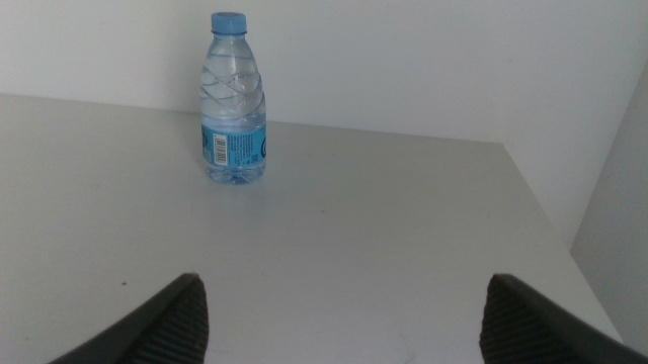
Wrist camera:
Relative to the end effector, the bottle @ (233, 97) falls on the left.
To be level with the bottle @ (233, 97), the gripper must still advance 13.9 in.
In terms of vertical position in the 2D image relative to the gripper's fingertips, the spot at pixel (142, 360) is further down.
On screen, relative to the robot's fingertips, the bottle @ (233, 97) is higher.
